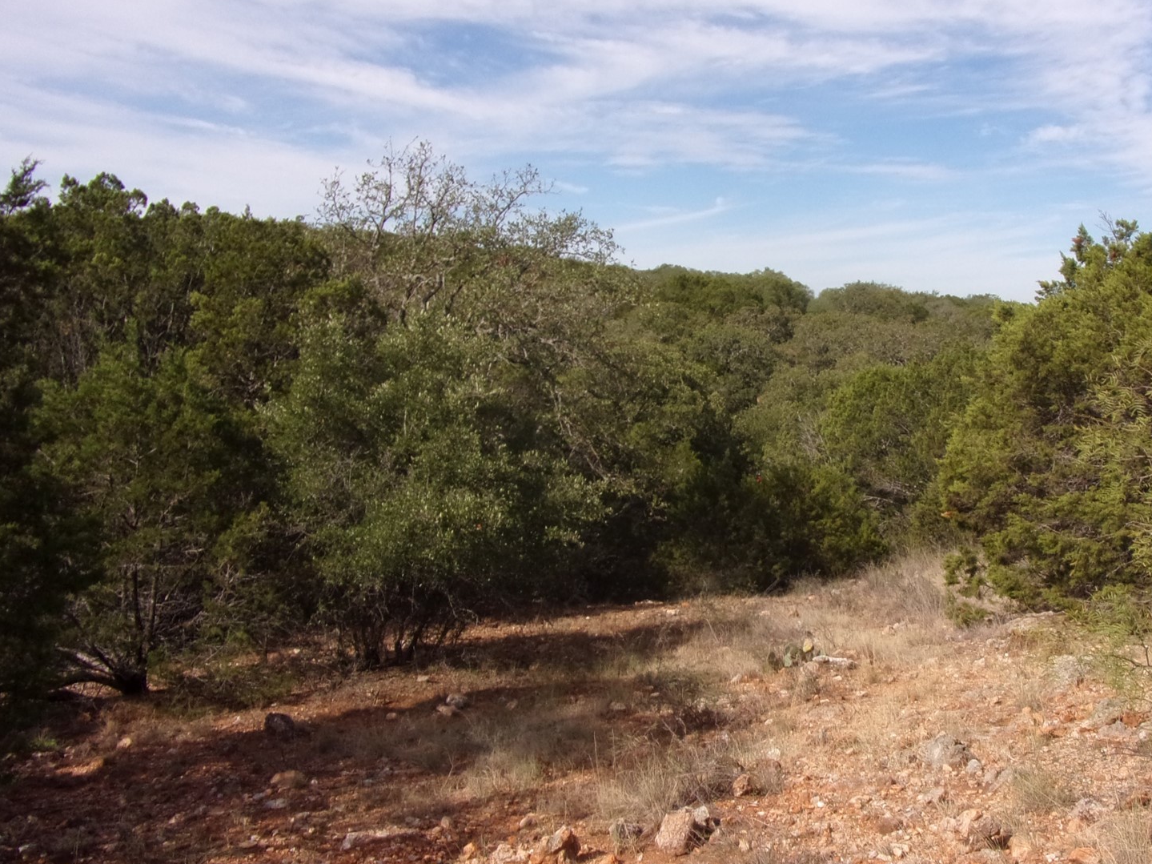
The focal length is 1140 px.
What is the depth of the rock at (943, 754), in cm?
585.0
